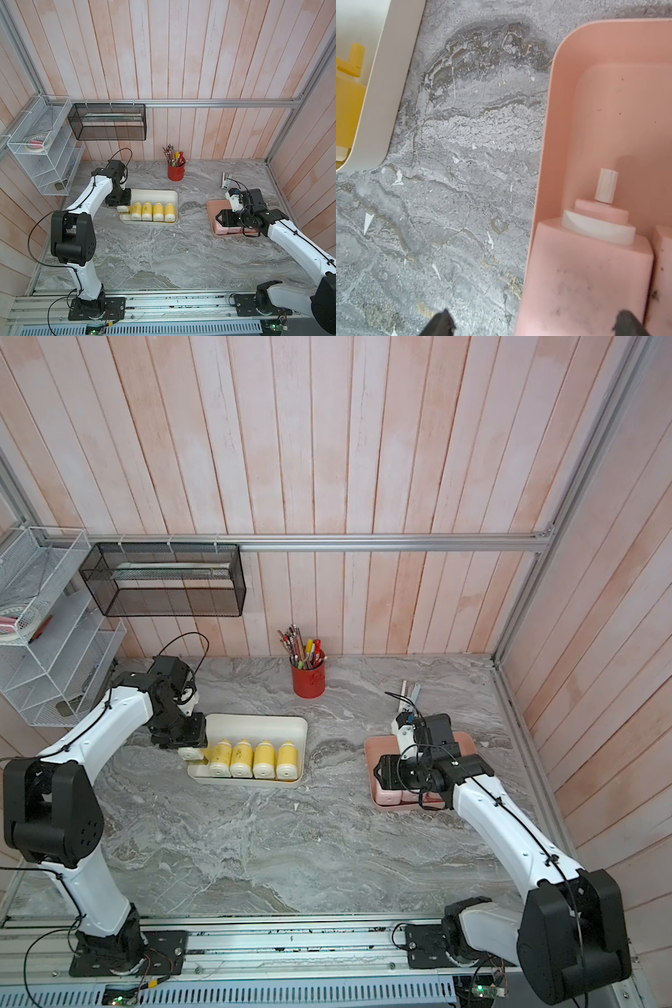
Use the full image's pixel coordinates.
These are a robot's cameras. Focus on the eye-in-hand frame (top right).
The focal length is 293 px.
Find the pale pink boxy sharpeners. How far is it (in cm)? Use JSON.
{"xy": [581, 290], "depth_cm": 12.4}
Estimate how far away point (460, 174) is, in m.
0.242
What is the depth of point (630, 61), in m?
0.201
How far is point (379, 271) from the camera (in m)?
0.258
